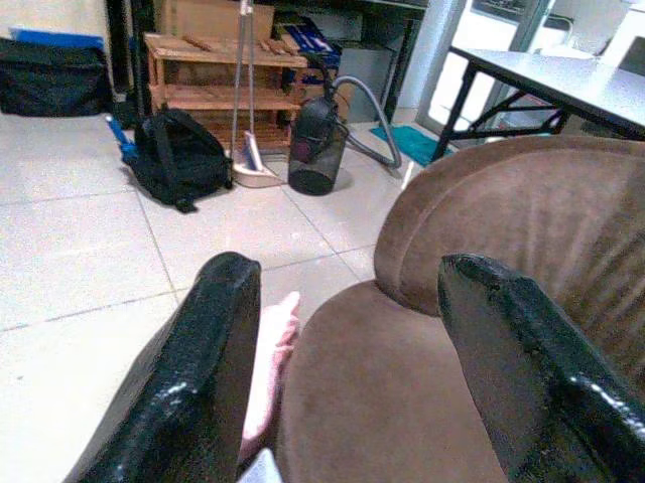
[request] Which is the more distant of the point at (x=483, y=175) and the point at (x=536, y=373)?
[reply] Probably the point at (x=483, y=175).
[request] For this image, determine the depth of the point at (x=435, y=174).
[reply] Somewhere near 658 millimeters.
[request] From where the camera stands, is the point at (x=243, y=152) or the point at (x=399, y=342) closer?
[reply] The point at (x=399, y=342), I think.
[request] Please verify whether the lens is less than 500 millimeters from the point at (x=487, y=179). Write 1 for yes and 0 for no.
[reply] 0
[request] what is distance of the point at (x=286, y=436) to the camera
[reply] Approximately 517 millimeters.
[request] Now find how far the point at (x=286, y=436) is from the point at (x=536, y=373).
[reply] Straight line: 516 millimeters.
